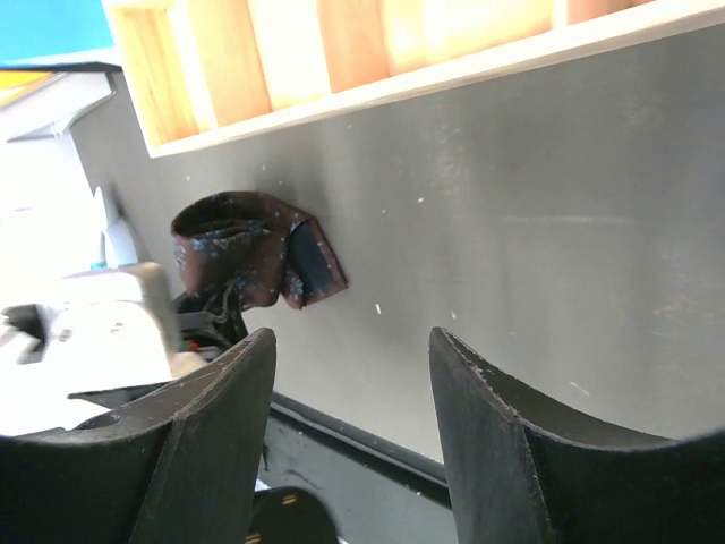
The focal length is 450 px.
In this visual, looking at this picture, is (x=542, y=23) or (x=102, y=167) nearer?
(x=542, y=23)

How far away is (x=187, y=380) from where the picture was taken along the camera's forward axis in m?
0.097

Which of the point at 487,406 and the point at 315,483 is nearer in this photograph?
the point at 487,406

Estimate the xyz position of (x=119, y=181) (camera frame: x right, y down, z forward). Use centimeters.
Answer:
(-31.0, -12.0, 56.2)

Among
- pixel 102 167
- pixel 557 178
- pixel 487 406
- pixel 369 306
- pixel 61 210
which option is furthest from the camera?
pixel 61 210

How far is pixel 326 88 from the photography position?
0.690 ft

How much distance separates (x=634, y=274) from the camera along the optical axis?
0.192m

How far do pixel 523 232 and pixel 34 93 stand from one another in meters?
0.602

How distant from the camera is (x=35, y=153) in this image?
660mm

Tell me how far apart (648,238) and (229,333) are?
21.9 centimetres

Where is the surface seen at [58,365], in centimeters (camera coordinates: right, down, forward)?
(-11.3, 3.3, 16.4)

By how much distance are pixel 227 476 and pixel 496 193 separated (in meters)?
0.183

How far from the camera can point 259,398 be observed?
0.406ft

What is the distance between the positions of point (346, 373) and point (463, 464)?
268 millimetres

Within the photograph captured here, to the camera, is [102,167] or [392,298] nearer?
[392,298]

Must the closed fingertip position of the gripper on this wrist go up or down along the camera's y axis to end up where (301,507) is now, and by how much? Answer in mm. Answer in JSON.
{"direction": "down", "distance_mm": 70}

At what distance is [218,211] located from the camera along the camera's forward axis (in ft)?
1.112

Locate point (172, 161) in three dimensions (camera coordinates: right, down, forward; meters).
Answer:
(-0.192, -0.116, 0.446)

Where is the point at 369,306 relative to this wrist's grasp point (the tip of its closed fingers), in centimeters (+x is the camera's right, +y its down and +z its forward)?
(0.9, 0.2, 16.9)

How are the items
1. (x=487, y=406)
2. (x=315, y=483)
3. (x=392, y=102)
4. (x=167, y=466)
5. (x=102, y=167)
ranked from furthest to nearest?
(x=102, y=167), (x=315, y=483), (x=392, y=102), (x=487, y=406), (x=167, y=466)

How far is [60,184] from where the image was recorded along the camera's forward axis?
2.253 feet

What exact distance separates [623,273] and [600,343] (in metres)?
0.038

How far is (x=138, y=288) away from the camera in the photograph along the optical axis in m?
0.171

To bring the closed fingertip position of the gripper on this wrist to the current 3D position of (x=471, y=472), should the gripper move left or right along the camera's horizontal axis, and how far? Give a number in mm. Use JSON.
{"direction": "right", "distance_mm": 27}

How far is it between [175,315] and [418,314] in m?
0.150

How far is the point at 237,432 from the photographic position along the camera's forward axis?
101 mm

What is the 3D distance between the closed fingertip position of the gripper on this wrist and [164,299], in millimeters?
89
